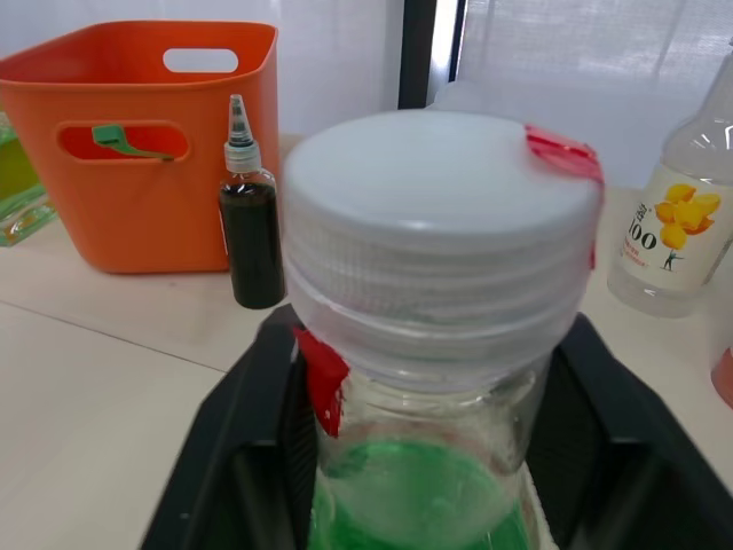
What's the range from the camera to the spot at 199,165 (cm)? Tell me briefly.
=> Looks like 29.7 centimeters.
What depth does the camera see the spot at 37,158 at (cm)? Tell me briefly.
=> About 28.8 centimeters from the camera.
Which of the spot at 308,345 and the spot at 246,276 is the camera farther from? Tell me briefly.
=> The spot at 246,276 is farther.
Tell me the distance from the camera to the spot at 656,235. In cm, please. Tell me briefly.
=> I'd say 30.3 centimeters.
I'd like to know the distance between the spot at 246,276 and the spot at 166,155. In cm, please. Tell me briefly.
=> My estimate is 9.4 centimeters.
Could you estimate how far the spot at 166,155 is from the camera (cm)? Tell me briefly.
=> 29.0 centimeters.
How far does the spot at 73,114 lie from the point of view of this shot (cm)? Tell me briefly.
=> The spot at 73,114 sits about 26.8 centimeters away.
